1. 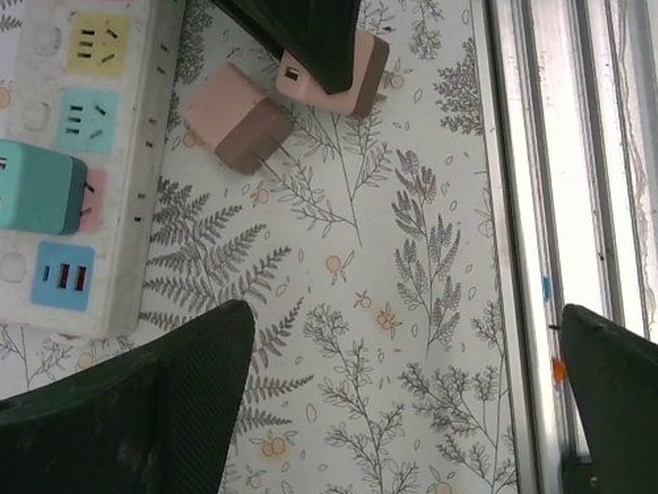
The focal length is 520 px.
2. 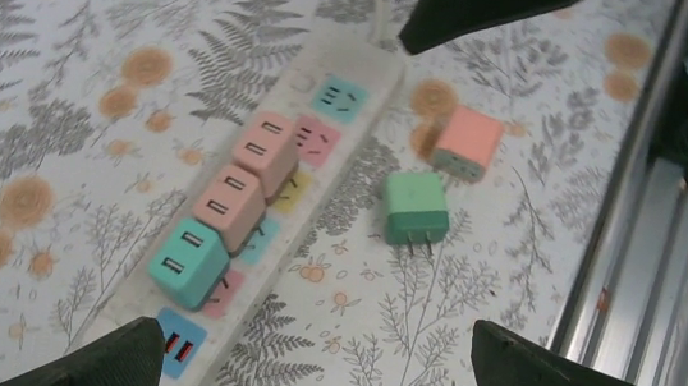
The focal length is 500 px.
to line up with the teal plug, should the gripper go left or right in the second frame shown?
left
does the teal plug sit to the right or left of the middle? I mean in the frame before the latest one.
left
